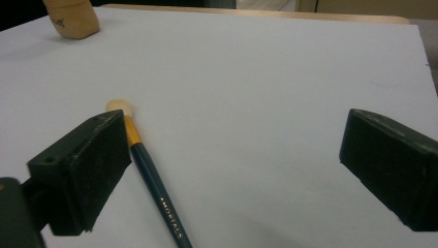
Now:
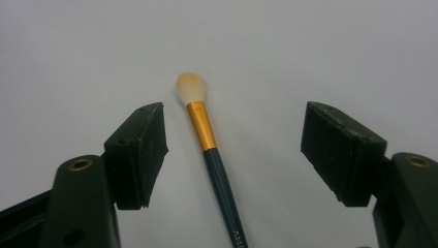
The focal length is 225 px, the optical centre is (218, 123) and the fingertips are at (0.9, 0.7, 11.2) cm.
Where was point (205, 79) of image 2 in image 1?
[132, 103]
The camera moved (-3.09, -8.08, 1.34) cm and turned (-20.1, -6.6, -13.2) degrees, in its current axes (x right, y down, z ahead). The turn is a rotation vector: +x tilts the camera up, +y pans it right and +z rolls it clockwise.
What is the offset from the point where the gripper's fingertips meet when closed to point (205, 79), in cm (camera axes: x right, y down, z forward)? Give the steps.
Match in image 1: (132, 103)
Lens distortion: small
Without the rotation = (132, 103) rotated by (20.1, 6.6, 13.2) degrees = (169, 2)
Parallax in y = 2 - 79 = -77 px
Pixels from centre = 2 - 123 = -121 px
Depth = (focal length · move down - pixels from centre · move ahead) / parallax = (225 · (-8.08) - (-121) · 1.34) / (-77) = (-1818 - (-162.14)) / (-77) = -1655.86 / (-77) = 21.5 cm
Right of the camera = (x - centre x) · depth / focal length = (205 - 218) · 21.5 / 225 = -1.2 cm
Down from the camera = (y - centre y) · depth / focal length = (79 - 123) · 21.5 / 225 = -4.2 cm
Offset = (right, down, depth) - fingertips = (-1.2, -4.2, 21.5) - (0.9, 0.7, 11.2) = (-2.1, -4.9, 10.3) cm
Between the fingers? no
